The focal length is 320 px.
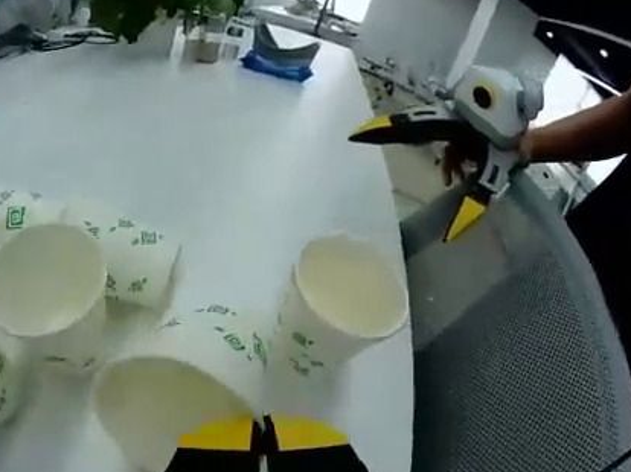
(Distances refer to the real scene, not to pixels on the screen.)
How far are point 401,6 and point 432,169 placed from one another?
280.7cm

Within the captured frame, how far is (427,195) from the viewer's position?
97.96 inches

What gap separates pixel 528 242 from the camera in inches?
11.42

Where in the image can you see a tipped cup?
(171, 393)

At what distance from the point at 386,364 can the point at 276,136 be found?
0.363 meters

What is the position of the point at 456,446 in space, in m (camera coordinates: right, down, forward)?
(0.136, 0.180, 0.224)

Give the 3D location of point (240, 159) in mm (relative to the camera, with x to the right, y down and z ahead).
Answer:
(-94, -100, 397)

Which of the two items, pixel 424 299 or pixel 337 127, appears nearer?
pixel 424 299

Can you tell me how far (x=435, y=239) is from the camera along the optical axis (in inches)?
15.36

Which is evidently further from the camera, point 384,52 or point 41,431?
point 384,52

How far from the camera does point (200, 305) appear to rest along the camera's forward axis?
9.15 inches

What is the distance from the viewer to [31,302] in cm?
10.7

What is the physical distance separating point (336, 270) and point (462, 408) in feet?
0.620

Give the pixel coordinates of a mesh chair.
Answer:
[515,355]

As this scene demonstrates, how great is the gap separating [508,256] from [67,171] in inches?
19.30

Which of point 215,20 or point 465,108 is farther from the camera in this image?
point 215,20

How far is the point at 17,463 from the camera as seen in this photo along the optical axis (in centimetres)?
9.2

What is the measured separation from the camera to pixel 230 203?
1.080ft

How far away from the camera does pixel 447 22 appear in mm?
3750

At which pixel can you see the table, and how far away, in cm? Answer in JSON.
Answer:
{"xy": [189, 128], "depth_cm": 41.5}
